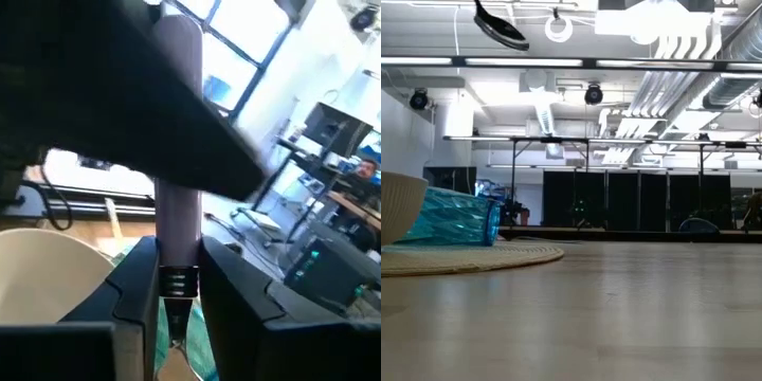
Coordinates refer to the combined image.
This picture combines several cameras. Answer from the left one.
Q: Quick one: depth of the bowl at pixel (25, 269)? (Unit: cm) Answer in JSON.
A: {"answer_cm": 32.3}
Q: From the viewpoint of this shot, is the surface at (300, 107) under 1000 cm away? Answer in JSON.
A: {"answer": true}
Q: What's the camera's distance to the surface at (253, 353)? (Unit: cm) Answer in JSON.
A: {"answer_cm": 6.4}
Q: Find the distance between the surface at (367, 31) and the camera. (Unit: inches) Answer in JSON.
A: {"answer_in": 210.1}
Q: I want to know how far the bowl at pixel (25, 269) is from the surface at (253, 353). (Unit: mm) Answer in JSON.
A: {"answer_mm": 317}
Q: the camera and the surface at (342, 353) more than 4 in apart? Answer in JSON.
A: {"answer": false}
